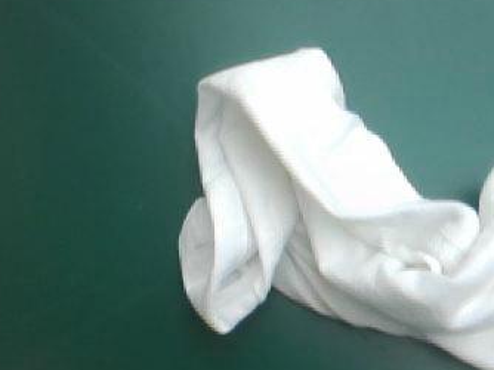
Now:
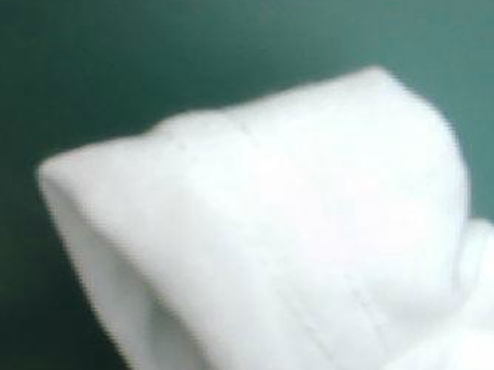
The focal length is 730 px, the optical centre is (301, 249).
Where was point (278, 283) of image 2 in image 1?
[275, 120]
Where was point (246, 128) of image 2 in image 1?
[265, 73]
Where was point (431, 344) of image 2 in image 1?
[341, 162]
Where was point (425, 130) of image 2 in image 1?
[336, 81]
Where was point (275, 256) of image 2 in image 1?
[274, 111]
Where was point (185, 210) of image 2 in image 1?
[241, 93]
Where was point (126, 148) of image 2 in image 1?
[221, 76]
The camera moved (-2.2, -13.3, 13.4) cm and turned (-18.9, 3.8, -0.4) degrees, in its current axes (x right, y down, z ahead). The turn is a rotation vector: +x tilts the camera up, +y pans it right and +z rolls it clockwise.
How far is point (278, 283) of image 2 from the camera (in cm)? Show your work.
Match in image 1: (275, 120)
Lens distortion: small
With the camera's turn undone = (275, 120) rotated by (18.9, -3.8, 0.4) degrees = (221, -156)
Parallax in y = -156 - 283 = -439 px
Pixels from centre = -156 - 249 = -405 px
Depth = (focal length · move down - pixels from centre · move ahead) / parallax = (730 · (-13.3) - (-405) · 13.4) / (-439) = (-9709 - (-5427)) / (-439) = -4282 / (-439) = 9.8 cm
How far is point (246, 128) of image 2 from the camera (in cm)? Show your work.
Match in image 1: (265, 73)
Lens distortion: small
With the camera's turn undone = (265, 73) rotated by (18.9, -3.8, 0.4) degrees = (209, -218)
Parallax in y = -218 - 128 = -346 px
Pixels from centre = -218 - 249 = -467 px
Depth = (focal length · move down - pixels from centre · move ahead) / parallax = (730 · (-13.3) - (-467) · 13.4) / (-346) = (-9709 - (-6257.8)) / (-346) = -3451.2 / (-346) = 10.0 cm
